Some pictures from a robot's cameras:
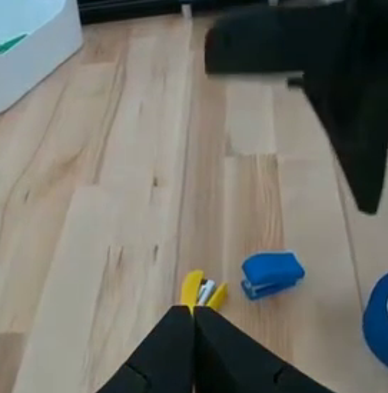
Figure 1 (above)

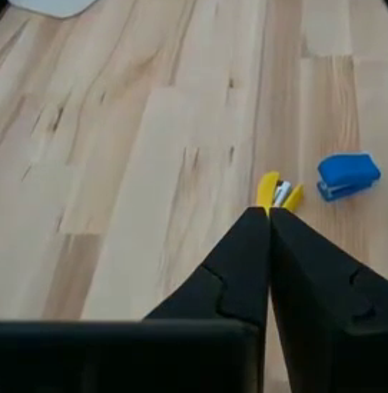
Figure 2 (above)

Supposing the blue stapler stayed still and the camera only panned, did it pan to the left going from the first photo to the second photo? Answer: yes
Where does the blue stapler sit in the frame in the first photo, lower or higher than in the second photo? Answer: lower
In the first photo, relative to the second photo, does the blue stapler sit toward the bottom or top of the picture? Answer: bottom
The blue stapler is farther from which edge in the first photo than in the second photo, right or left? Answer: right
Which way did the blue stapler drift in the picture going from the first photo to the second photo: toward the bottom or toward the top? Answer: toward the top
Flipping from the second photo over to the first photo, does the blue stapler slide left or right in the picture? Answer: left
